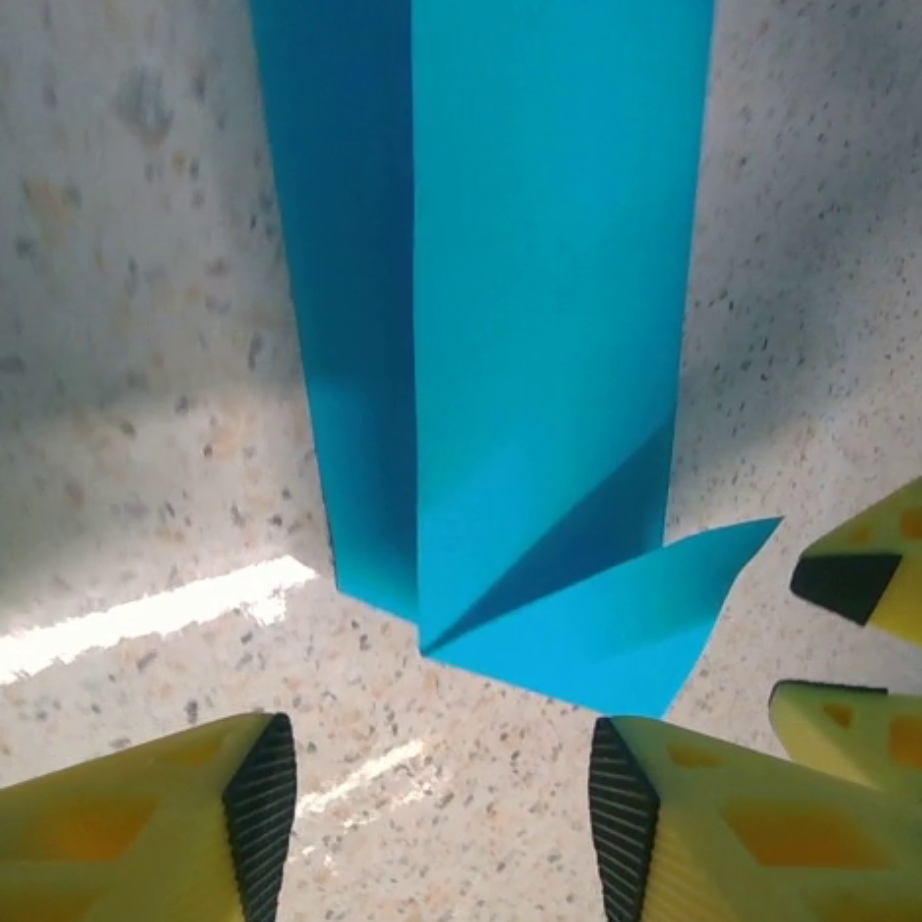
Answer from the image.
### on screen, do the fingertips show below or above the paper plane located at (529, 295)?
Below.

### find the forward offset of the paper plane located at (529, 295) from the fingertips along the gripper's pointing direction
Approximately 66 mm.

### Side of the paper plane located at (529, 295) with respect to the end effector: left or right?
Right.

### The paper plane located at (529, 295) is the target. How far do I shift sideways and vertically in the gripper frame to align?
Right by 15 mm, up by 39 mm.

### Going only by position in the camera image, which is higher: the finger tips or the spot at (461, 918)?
The finger tips.

